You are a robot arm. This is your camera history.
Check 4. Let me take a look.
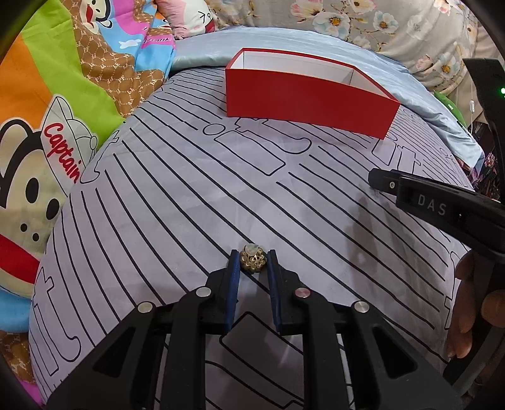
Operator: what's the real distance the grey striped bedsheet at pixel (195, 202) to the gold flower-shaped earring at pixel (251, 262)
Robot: It comes to 67 millimetres.
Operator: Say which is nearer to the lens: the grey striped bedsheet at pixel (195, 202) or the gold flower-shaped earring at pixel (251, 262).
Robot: The gold flower-shaped earring.
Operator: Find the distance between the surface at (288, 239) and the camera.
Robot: Close to 137 millimetres.
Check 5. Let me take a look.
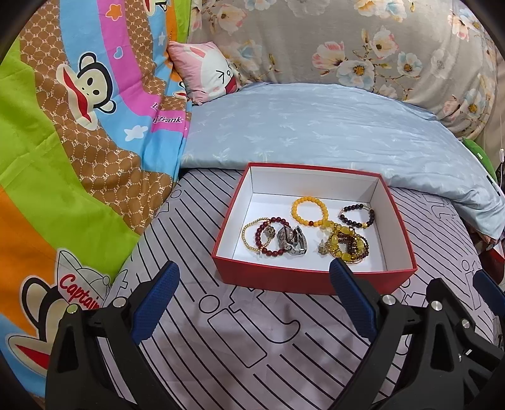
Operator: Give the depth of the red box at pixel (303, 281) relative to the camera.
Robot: Its depth is about 182 millimetres.
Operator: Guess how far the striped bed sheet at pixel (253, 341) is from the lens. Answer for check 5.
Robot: 174 millimetres from the camera.
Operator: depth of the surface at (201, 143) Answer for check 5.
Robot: 439 millimetres or so.
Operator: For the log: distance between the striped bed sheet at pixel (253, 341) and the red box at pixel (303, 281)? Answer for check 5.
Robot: ~88 millimetres
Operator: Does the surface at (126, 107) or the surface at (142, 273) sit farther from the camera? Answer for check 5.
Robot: The surface at (126, 107) is the farther one.
